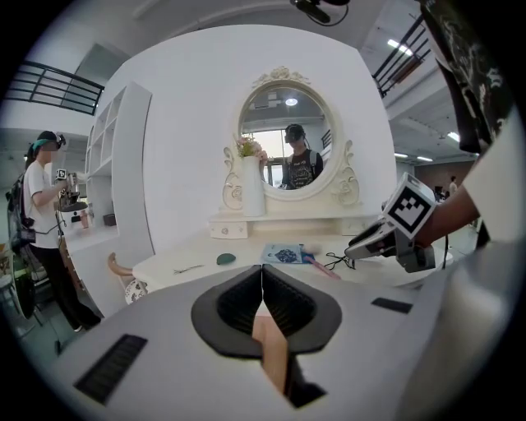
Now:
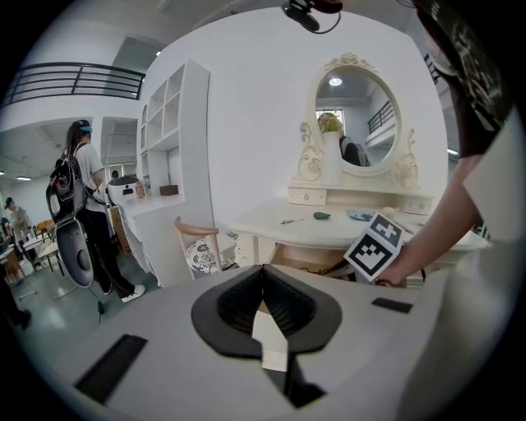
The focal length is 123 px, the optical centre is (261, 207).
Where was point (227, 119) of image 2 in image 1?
[159, 145]
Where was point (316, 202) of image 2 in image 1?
[237, 236]
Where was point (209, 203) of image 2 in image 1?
[148, 234]
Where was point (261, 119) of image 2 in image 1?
[188, 145]
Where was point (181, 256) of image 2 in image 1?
[121, 294]
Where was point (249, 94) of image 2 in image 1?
[180, 118]
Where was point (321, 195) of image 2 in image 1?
[241, 227]
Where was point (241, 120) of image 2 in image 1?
[171, 146]
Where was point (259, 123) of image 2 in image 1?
[186, 150]
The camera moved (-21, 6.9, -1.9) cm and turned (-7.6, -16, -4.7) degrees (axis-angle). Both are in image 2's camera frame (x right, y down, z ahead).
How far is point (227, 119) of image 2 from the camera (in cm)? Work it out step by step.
In image 1: (159, 145)
Lens distortion: too large to triangulate
Depth by eye ≈ 76.8 cm
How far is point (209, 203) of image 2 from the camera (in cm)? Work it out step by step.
In image 1: (148, 234)
Lens distortion: too large to triangulate
Depth by eye ≈ 101.0 cm
